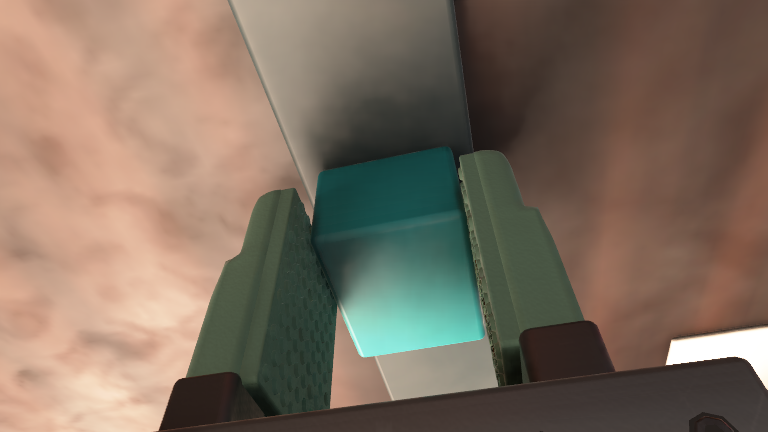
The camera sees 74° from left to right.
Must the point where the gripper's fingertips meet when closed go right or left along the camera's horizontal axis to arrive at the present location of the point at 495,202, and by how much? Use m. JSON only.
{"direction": "right", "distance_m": 0.020}

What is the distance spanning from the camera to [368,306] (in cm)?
13.6

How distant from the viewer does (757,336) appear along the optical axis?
0.208 meters

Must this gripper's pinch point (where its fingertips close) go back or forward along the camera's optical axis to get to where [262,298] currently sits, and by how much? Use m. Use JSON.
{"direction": "back", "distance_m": 0.035}

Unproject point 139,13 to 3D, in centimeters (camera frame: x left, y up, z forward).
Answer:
(5.9, 4.9, 12.3)

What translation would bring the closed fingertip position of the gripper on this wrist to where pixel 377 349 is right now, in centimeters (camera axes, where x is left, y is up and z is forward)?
(0.4, -3.6, 1.8)

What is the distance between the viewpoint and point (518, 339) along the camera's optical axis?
7.7cm

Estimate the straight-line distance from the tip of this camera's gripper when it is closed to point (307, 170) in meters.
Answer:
0.031

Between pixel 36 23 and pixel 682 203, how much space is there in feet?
0.626

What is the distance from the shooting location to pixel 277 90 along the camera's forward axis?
0.128 m

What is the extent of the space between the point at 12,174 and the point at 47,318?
0.227 ft

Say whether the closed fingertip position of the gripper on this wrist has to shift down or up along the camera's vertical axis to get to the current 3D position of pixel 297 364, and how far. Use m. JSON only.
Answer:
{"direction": "down", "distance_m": 0.026}

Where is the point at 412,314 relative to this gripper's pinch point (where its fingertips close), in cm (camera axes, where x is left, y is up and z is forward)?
(-0.6, -2.4, 0.8)

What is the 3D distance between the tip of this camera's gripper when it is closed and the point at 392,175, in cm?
1.4

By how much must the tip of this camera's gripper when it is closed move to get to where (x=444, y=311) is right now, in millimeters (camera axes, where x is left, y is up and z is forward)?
(-14, -23, 7)

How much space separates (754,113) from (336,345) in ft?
0.535

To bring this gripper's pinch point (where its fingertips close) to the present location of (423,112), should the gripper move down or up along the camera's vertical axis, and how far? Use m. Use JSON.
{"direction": "up", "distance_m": 0.030}

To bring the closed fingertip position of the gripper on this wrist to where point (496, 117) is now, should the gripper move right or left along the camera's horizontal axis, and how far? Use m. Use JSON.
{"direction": "right", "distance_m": 0.030}

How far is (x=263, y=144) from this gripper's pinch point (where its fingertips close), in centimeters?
4.7

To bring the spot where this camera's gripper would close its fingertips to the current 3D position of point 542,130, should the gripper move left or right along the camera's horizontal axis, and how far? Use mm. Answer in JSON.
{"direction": "right", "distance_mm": 43}
